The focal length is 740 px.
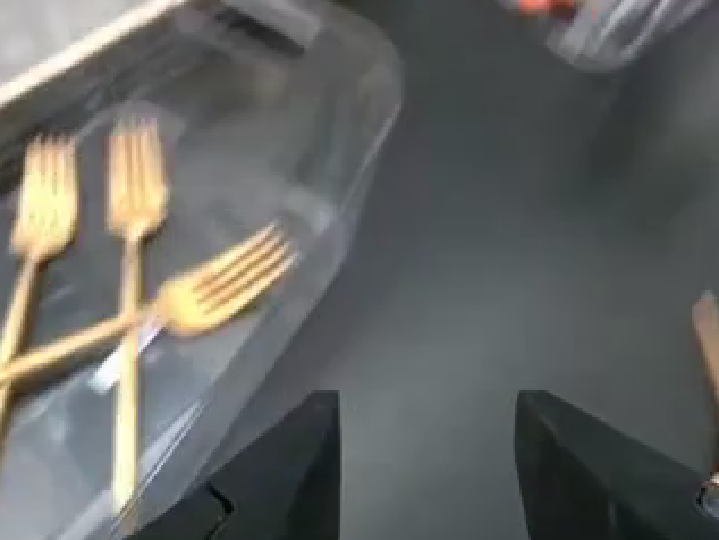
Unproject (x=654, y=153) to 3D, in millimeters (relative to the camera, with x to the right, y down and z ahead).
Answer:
(154, -61, 385)

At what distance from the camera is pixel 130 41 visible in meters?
0.369

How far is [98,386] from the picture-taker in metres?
0.305

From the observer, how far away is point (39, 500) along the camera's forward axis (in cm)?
28.4

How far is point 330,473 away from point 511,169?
0.308 metres

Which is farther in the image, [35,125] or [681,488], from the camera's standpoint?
[35,125]

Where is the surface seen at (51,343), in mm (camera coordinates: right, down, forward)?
(-132, 32, 312)

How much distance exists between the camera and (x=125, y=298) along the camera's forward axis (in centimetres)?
32.0

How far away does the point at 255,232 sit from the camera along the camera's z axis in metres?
0.344

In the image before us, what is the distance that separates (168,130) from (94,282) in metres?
0.089

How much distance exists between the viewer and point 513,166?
37.5 cm

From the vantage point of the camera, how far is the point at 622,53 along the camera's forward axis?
1.357ft

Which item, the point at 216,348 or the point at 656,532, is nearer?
the point at 656,532

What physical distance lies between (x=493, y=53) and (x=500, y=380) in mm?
189

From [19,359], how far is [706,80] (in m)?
0.379

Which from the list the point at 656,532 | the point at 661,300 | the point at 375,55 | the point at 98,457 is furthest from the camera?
the point at 375,55

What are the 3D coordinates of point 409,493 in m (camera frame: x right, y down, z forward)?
(0.020, 0.091, 0.296)

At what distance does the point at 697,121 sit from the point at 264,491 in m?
0.391

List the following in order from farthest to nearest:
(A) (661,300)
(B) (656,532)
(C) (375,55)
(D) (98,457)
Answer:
1. (C) (375,55)
2. (A) (661,300)
3. (D) (98,457)
4. (B) (656,532)

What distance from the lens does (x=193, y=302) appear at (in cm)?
32.0

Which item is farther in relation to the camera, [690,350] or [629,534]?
[690,350]

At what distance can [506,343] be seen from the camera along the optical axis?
0.330m

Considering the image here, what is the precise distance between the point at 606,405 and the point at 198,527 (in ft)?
0.938
